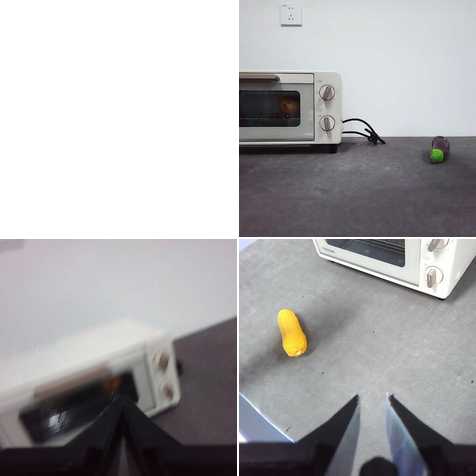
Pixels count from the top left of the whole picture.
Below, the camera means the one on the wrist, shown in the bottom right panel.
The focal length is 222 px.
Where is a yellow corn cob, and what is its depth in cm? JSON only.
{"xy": [292, 332], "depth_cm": 44.6}
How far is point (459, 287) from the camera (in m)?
0.510
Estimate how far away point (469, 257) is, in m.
0.467
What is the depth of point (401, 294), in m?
0.520
